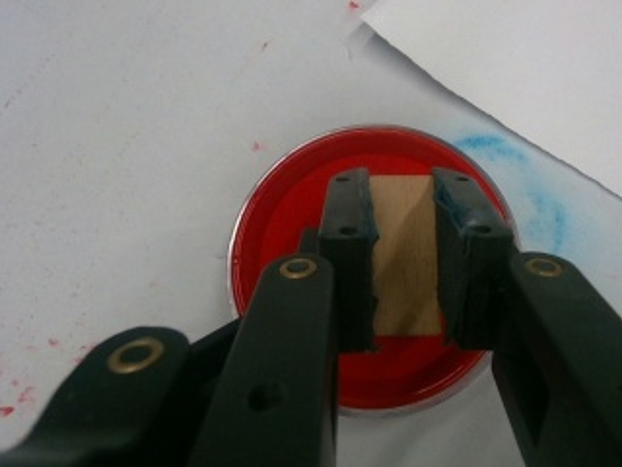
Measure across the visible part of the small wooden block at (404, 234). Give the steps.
True size ≈ 3.8 cm
Edge pixels: (403, 175), (407, 334)
Size in the image = √((407 − 403)² + (334 − 175)²) = 159 px
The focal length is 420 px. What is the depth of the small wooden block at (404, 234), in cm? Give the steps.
Distance from the camera = focal length × true size / size in the image = 420 × 3.8 / 159 = 10.0 cm
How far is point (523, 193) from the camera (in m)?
0.128
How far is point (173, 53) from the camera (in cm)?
14.4
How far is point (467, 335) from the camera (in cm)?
8.6
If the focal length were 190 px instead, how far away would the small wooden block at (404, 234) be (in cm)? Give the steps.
Distance from the camera = focal length × true size / size in the image = 190 × 3.8 / 159 = 4.5 cm
